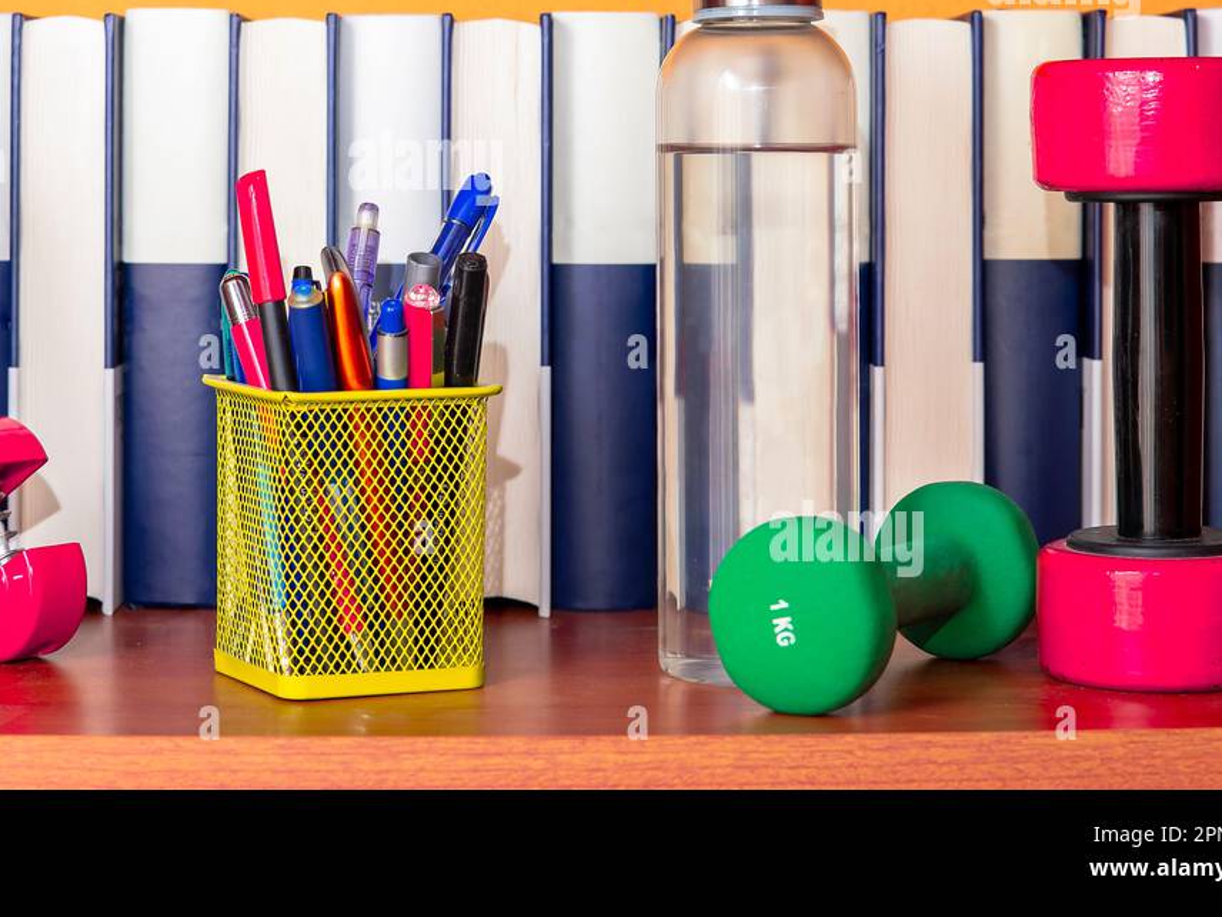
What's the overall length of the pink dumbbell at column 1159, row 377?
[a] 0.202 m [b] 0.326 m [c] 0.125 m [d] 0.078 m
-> [a]
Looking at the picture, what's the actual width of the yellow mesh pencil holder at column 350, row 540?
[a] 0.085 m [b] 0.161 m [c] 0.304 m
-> [a]
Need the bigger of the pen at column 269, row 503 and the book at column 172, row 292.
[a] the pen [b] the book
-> [b]
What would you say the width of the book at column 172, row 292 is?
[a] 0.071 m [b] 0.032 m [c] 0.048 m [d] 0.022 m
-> [b]
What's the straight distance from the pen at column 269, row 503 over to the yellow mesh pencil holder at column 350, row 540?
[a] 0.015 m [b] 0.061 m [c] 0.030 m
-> [c]
